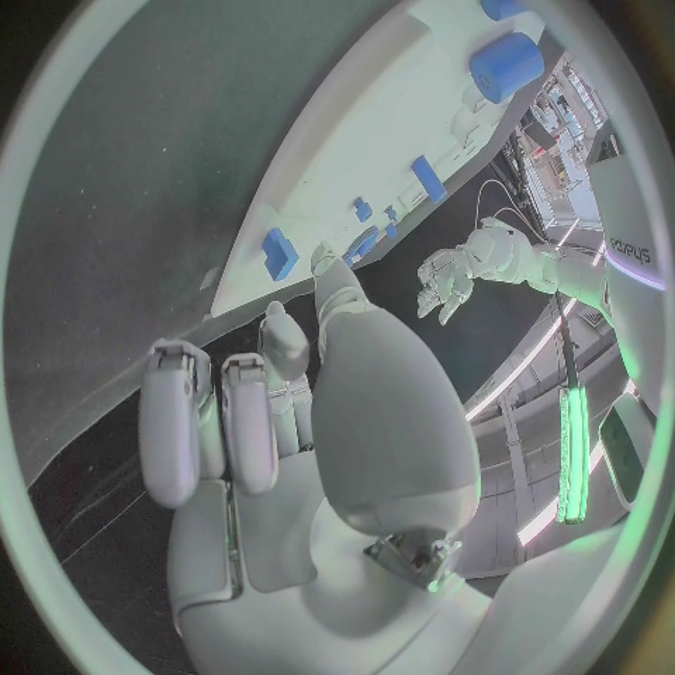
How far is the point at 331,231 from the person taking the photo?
7.66 inches

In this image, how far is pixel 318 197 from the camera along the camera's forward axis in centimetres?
10.5

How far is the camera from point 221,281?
0.136 meters

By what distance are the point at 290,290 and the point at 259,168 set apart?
0.689ft

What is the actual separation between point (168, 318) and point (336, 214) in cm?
15.0

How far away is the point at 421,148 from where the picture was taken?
12.1 cm

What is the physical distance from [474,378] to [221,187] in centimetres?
167.3

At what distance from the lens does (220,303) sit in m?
0.154

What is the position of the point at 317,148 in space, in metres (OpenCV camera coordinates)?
(-0.007, -0.071, 0.072)

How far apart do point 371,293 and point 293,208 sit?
1147 millimetres

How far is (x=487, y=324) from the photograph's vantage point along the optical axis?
1104 mm

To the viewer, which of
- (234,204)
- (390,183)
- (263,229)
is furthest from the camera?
(390,183)

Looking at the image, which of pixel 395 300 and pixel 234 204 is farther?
pixel 395 300

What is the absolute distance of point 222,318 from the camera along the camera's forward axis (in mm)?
195

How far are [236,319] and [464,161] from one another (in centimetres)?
43.8

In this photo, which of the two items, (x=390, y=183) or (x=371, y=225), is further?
(x=371, y=225)

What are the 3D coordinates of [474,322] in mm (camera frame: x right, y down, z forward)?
(1014, -82, 1125)

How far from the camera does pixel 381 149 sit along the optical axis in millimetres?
96

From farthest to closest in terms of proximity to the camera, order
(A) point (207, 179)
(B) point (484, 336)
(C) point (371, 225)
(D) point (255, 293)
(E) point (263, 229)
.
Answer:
(B) point (484, 336)
(C) point (371, 225)
(D) point (255, 293)
(E) point (263, 229)
(A) point (207, 179)

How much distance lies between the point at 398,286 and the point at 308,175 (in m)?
1.156

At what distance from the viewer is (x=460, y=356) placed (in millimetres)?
1209

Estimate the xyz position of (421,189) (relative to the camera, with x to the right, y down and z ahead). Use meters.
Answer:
(0.138, -0.183, 0.241)

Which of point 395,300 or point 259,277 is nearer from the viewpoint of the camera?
point 259,277
